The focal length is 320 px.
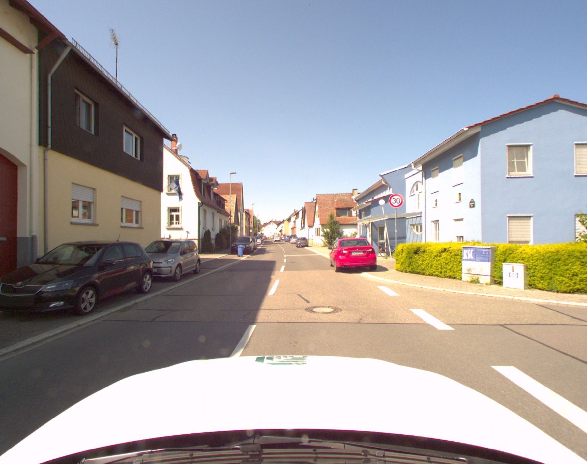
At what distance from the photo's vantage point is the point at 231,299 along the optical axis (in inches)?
315

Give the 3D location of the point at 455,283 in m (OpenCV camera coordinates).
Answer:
(5.02, 1.58, 10.21)

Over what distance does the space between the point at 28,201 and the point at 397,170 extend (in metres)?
21.3

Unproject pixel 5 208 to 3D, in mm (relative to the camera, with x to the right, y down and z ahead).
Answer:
(-7645, -607, 8084)

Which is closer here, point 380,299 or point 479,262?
point 380,299

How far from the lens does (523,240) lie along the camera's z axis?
1304 cm

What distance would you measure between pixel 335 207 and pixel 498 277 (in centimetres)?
3796

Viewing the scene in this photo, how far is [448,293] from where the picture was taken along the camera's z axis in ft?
28.4

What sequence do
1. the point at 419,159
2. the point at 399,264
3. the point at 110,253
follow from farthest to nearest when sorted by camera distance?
the point at 419,159, the point at 399,264, the point at 110,253

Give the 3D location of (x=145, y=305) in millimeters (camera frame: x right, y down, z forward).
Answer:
(-3478, 1695, 7307)

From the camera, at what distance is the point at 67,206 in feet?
33.2

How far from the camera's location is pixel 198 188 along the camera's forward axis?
28.7 meters

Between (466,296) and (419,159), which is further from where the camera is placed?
(419,159)

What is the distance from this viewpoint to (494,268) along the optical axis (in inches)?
380

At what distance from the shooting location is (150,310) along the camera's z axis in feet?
22.0

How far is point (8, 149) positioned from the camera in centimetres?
790

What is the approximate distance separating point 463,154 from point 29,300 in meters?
15.8

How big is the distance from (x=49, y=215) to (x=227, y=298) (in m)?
6.25

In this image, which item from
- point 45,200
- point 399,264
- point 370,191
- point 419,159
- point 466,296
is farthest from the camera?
point 370,191

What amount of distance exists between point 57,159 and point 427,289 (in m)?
11.8

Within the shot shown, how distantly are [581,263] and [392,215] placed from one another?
15603 millimetres

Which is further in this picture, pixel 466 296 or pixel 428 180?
pixel 428 180

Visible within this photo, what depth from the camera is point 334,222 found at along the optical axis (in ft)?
146
